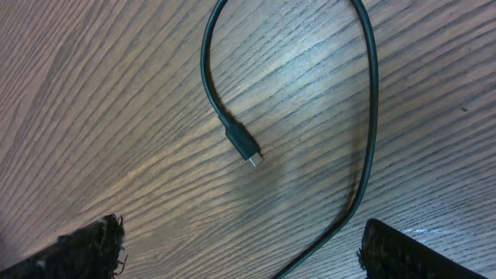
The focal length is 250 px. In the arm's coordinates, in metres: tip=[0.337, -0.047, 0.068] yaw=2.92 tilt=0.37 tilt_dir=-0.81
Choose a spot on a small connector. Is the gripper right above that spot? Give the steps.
Small connector: at (238, 135)
Going straight down, the gripper lands at: (282, 166)
Offset right in the picture ≈ -0.030 m
Offset up in the picture ≈ 0.019 m
Picture right, in the arm's axes = (cos(yaw), sin(yaw)) = (cos(2.92), sin(2.92)) = (-0.976, 0.220)
Picture up, in the arm's axes = (-sin(yaw), cos(yaw)) = (-0.220, -0.976)
Move = offset right * picture right + offset up * picture up = -0.030 * (-0.976, 0.220) + 0.019 * (-0.220, -0.976) = (0.025, -0.025) m
Goal = tip + move = (0.337, -0.047) + (0.025, -0.025) = (0.362, -0.072) m
Length of the move = sqrt(0.025^2 + (-0.025)^2) = 0.035 m
Lined up (within 0.02 m)? 0.035 >= 0.02, so no
